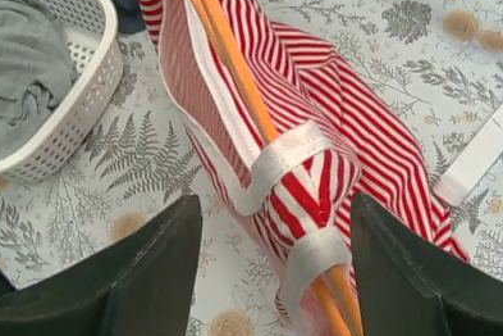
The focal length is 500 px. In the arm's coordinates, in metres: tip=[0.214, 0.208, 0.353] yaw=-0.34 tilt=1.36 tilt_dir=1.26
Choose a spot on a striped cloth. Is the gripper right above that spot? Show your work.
Striped cloth: at (277, 214)
Spot straight below the gripper: (287, 234)
Offset right in the image ≈ -0.004 m
Offset up in the image ≈ 0.007 m
Image right, in the arm's axes = (cos(yaw), sin(yaw)) = (cos(-0.34), sin(-0.34)) = (0.943, -0.333)
Image up, in the arm's axes = (-sin(yaw), cos(yaw)) = (0.333, 0.943)
Move = offset right · image right + offset up · image up = -0.004 · (0.943, -0.333) + 0.007 · (0.333, 0.943) = (-0.001, 0.008) m
Target = tip + move = (0.214, 0.208) + (-0.001, 0.008) = (0.213, 0.216) m
Length of the move = √((-0.001)² + 0.008²) = 0.008 m
Lined up (within 0.02 m)? 0.008 < 0.02, so yes
